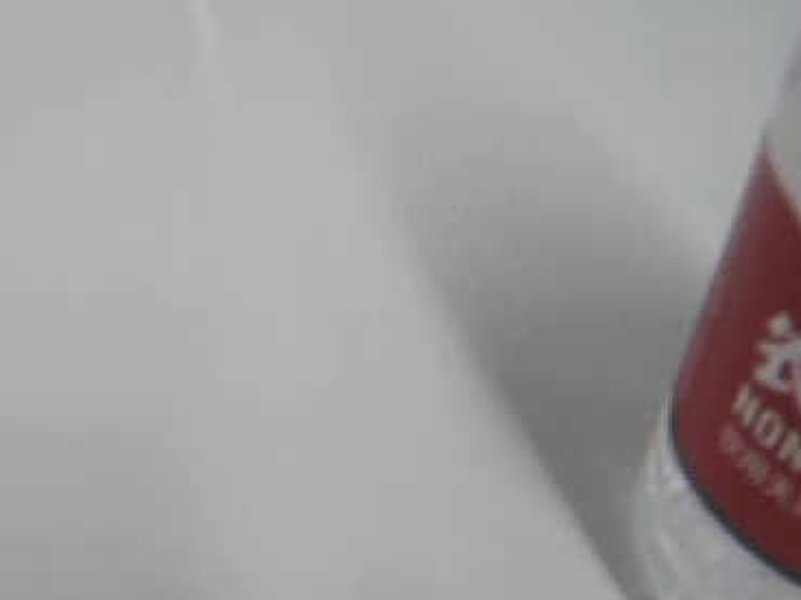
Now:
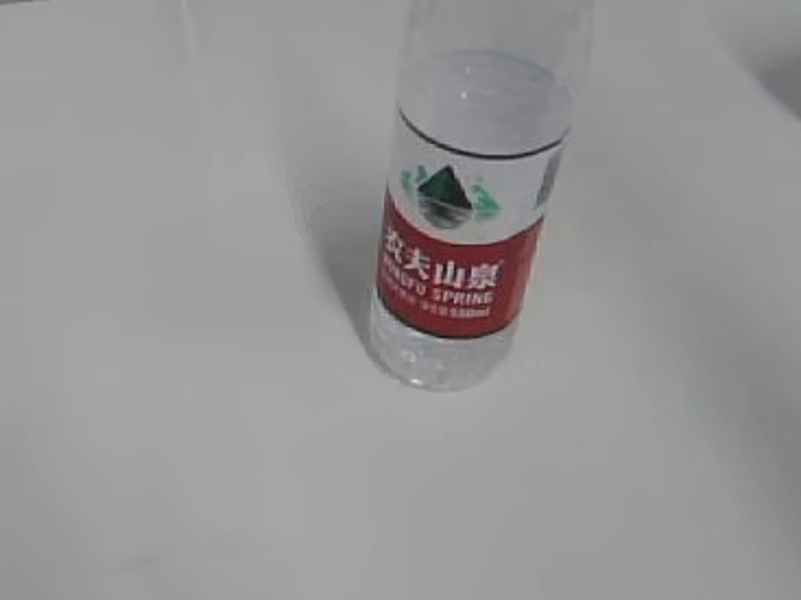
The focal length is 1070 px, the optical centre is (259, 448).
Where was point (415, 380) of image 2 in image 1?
out of view
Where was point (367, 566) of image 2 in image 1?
out of view
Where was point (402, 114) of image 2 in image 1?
out of view
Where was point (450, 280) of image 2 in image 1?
out of view
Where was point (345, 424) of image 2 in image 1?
out of view
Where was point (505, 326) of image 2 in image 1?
out of view
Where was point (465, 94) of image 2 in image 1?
out of view
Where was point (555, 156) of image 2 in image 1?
out of view
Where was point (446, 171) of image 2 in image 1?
out of view
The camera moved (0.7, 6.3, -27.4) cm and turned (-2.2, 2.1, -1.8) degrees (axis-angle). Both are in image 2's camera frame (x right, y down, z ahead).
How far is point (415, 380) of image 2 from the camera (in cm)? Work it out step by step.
In image 1: out of view, so can't triangulate
Depth by eye ≈ 44.8 cm
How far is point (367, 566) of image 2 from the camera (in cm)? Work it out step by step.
In image 1: out of view, so can't triangulate
Depth by eye ≈ 39.7 cm
